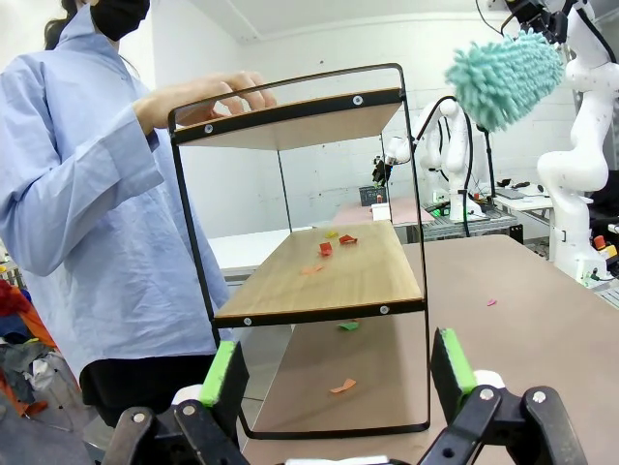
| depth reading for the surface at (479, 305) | 58.9 centimetres |
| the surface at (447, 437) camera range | 7.2 centimetres |
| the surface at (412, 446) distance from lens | 31.1 centimetres |
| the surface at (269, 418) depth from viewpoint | 39.3 centimetres |
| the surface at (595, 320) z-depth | 43.1 centimetres |
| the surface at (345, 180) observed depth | 347.9 centimetres |
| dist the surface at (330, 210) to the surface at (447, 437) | 349.8 centimetres |
